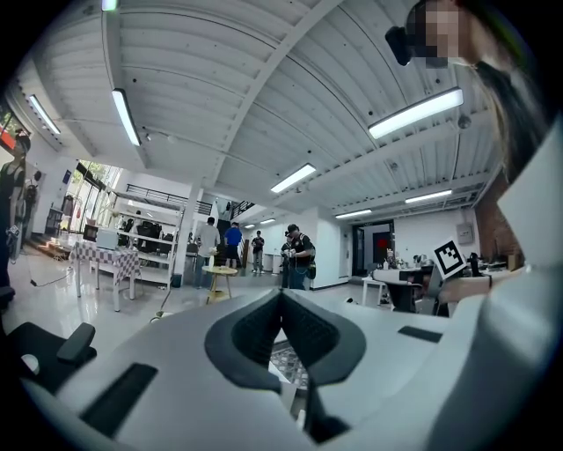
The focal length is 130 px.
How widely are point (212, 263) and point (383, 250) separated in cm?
537.8

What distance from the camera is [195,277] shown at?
9.049 feet

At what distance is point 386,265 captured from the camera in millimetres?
2455

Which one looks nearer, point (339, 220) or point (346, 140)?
point (346, 140)

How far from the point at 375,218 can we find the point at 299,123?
4.34 meters

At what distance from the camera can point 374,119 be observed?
51.77 inches

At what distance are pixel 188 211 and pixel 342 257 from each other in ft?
17.27

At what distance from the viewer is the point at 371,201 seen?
3592mm

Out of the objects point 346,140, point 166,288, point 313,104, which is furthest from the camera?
point 166,288

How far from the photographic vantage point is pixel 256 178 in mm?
3233

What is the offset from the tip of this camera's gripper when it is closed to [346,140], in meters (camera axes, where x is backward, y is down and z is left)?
(-1.695, -1.418, -1.056)

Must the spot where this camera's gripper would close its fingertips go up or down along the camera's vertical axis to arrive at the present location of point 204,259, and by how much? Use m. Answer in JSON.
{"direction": "down", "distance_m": 0.773}

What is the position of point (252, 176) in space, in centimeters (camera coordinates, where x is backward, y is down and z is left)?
(-316.1, -120.6, 70.3)

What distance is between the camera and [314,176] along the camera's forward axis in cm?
291.3

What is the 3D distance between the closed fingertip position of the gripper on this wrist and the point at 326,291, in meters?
4.44

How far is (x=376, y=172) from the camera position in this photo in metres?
2.40

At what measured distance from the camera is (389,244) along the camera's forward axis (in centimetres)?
404.0

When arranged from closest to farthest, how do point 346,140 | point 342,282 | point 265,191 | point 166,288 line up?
1. point 346,140
2. point 166,288
3. point 265,191
4. point 342,282

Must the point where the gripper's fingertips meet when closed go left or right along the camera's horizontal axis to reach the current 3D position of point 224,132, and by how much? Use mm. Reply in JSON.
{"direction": "left", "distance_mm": 918}

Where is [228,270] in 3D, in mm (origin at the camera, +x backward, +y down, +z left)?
(-2007, 744, 840)

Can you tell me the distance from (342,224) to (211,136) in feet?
16.34

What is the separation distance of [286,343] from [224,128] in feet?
8.54

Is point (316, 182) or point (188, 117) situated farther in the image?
point (316, 182)

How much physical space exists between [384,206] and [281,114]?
4.24 m

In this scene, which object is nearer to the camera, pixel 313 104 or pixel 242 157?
pixel 313 104

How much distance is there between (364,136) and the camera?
1.65 m

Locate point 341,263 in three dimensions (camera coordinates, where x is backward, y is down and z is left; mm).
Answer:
(-4675, 1479, -2336)
